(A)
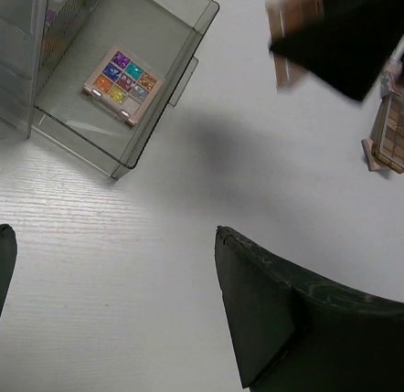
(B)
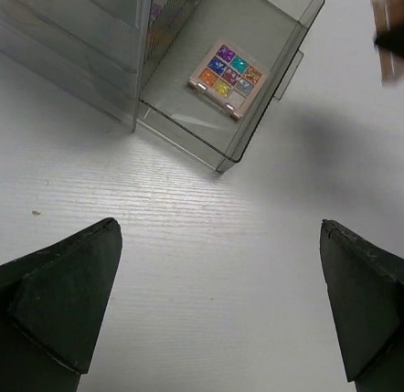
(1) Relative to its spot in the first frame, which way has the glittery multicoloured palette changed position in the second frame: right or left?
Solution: right
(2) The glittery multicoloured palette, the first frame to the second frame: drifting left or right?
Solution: right
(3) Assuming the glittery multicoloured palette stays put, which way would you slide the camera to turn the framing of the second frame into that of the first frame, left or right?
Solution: right
